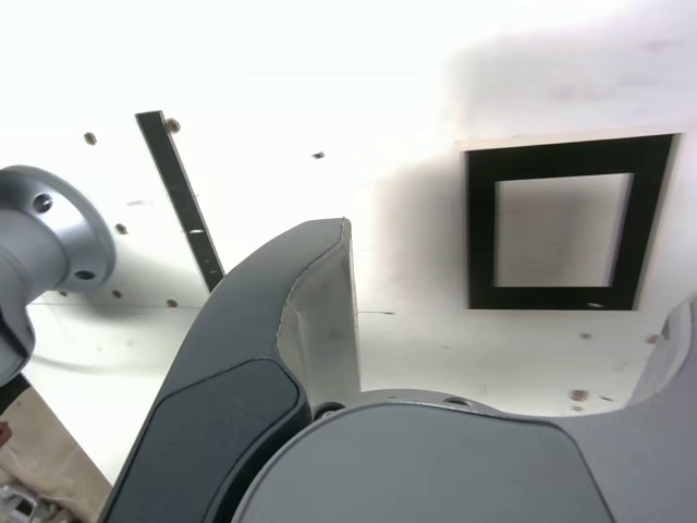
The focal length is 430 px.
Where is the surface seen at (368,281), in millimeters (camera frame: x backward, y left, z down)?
(-284, -16, 13)

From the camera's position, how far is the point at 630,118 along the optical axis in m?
0.197

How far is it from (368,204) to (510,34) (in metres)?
0.111

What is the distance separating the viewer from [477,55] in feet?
0.647

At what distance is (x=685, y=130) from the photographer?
194 mm

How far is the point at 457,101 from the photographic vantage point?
0.210m

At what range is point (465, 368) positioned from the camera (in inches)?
12.09

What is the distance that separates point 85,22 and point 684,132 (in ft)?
1.016

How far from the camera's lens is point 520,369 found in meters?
0.296

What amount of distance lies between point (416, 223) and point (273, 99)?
0.350ft

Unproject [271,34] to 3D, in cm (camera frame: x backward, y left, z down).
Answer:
(-21.3, 3.7, -11.5)

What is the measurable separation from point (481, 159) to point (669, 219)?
0.101 m

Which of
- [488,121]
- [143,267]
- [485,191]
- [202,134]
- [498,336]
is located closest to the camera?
[488,121]

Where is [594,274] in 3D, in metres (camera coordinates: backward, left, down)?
(-0.244, -0.144, 0.007)

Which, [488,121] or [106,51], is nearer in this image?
[488,121]

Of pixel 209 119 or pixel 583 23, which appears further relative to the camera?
pixel 209 119

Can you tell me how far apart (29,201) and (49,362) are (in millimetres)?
225

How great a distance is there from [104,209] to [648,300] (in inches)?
14.13

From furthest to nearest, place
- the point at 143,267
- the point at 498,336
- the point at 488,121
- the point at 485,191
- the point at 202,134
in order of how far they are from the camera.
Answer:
1. the point at 143,267
2. the point at 498,336
3. the point at 202,134
4. the point at 485,191
5. the point at 488,121

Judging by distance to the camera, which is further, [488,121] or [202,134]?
[202,134]

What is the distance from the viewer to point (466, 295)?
0.894ft

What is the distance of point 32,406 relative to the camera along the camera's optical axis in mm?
2348

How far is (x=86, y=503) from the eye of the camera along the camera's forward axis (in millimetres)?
2661
